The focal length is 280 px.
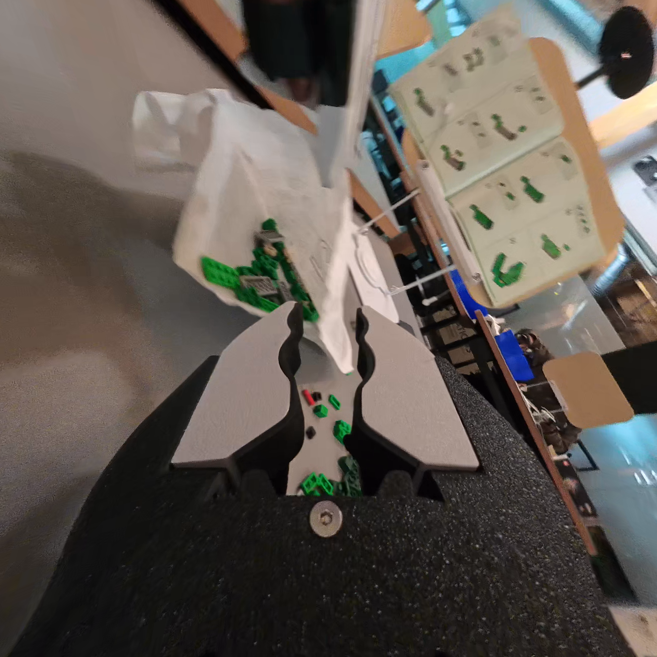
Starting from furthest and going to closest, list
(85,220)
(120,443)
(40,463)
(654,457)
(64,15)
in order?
1. (654,457)
2. (64,15)
3. (85,220)
4. (120,443)
5. (40,463)

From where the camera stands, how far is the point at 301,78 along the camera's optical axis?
12.2 cm

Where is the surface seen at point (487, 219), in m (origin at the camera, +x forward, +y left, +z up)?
(0.429, -0.247, 0.170)

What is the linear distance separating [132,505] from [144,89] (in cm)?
32.1

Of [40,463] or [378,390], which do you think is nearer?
[378,390]

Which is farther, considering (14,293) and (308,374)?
(308,374)

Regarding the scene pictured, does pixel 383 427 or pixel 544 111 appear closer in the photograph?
pixel 383 427

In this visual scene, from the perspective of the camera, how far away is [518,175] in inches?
16.26

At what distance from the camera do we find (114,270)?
0.520ft

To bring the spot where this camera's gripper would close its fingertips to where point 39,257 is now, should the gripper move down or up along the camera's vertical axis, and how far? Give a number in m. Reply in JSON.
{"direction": "up", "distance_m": 0.024}

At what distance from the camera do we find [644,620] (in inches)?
98.41

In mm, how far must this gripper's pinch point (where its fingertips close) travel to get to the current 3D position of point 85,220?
148

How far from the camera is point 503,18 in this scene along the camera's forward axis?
379 millimetres

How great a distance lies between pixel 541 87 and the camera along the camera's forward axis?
0.39m

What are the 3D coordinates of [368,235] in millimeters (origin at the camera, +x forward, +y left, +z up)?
(658, -94, 223)

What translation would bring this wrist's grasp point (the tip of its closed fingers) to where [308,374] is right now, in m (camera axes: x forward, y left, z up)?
(0.124, 0.020, -0.054)

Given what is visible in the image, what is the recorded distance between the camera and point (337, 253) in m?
0.20

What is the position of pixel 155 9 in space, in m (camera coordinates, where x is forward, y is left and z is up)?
(0.292, 0.183, 0.338)

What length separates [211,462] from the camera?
0.06 m

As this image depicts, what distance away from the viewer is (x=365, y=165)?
2.427 ft

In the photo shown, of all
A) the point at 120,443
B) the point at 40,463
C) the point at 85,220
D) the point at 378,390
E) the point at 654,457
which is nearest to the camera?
the point at 378,390

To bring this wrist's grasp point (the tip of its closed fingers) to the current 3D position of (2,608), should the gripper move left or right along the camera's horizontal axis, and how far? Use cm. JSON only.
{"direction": "left", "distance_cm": 10.6}

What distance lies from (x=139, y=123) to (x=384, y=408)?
214 millimetres

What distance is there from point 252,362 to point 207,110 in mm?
162

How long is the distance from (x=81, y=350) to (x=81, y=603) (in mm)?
124

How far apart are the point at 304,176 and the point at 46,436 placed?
0.20m

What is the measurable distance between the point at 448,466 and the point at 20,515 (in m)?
0.15
